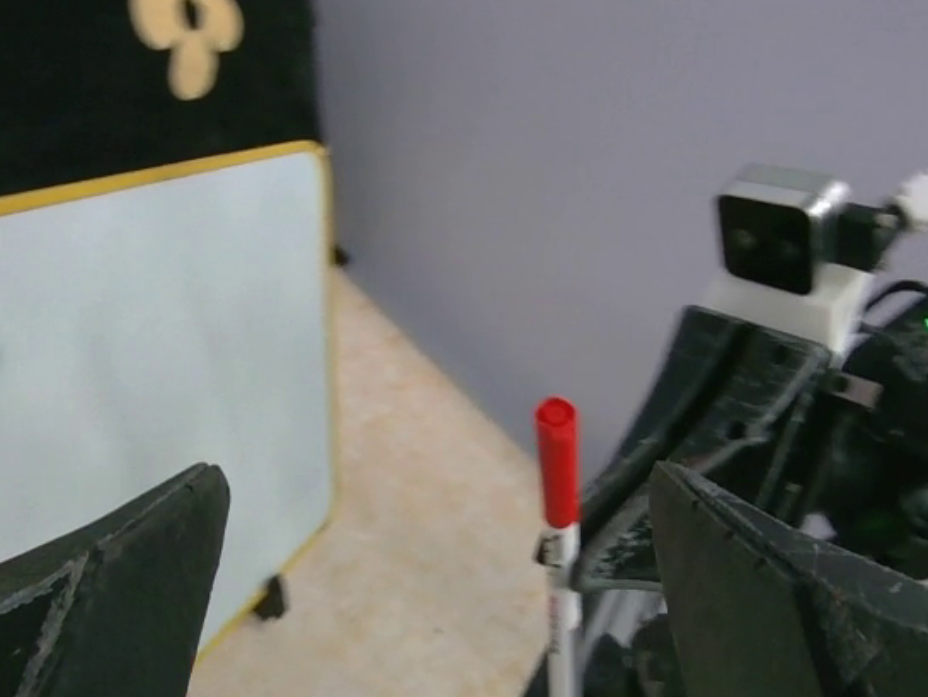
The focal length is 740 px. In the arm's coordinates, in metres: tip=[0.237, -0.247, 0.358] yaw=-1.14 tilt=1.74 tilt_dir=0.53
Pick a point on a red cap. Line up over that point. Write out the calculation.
Red cap: pixel (555, 420)
Going straight down, the gripper lands: below the image
Error right in the image ≈ 0.045 m
Error up in the image ≈ 0.053 m
Image right, in the arm's axes = (cos(yaw), sin(yaw)) = (cos(-1.14), sin(-1.14)) = (0.418, -0.909)
Image up, in the arm's axes = (-sin(yaw), cos(yaw)) = (0.909, 0.418)
Move = error right * image right + error up * image up = 0.045 * (0.418, -0.909) + 0.053 * (0.909, 0.418) = (0.067, -0.019) m
Goal = tip + move = (0.237, -0.247) + (0.067, -0.019) = (0.304, -0.266) m
Length of the move = sqrt(0.067^2 + (-0.019)^2) = 0.070 m
Lined up before moving (within 0.02 m)? 0.070 >= 0.02, so no
